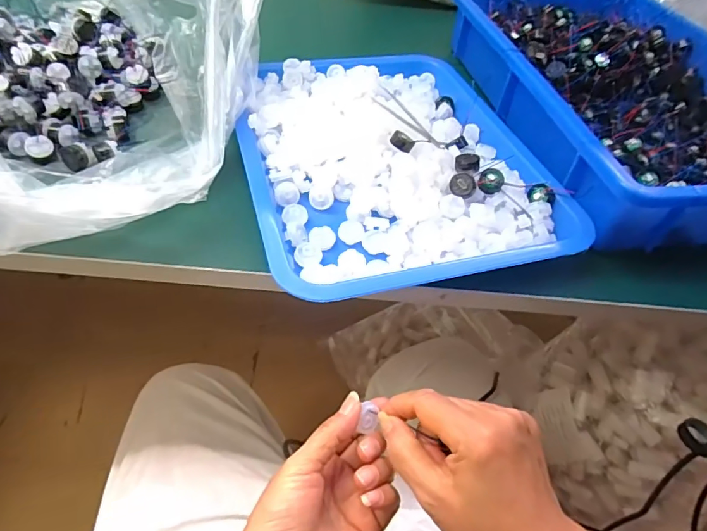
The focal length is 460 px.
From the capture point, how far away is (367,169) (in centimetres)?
40.6

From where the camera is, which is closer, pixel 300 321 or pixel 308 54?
pixel 308 54

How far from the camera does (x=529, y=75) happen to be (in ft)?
1.445

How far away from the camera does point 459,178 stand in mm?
390

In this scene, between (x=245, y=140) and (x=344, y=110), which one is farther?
(x=344, y=110)

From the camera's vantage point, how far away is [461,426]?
0.260 metres

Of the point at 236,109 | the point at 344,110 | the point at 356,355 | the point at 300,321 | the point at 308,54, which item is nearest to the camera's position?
the point at 236,109

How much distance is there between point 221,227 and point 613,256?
1.129ft

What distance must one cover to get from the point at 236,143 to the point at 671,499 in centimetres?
66.6

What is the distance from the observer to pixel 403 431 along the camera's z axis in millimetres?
287

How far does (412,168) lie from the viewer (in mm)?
397

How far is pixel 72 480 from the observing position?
0.896 metres

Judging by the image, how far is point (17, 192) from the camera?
0.296 m

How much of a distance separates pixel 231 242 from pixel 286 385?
0.834 m

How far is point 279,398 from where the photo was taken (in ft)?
3.815

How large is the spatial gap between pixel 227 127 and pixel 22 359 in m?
1.125

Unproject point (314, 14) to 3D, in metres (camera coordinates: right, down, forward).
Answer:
(-0.069, -0.450, 0.822)

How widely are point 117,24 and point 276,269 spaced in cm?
42.6

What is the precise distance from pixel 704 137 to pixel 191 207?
52.1 cm

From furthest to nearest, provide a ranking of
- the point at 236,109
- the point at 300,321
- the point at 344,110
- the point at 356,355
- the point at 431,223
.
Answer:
the point at 300,321 > the point at 356,355 > the point at 344,110 > the point at 236,109 > the point at 431,223

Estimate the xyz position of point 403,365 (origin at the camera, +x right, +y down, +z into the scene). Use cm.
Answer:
(6.7, 13.3, 61.3)

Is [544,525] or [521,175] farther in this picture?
[521,175]

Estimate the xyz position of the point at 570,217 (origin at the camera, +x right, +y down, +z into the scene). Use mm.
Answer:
(180, -40, 380)
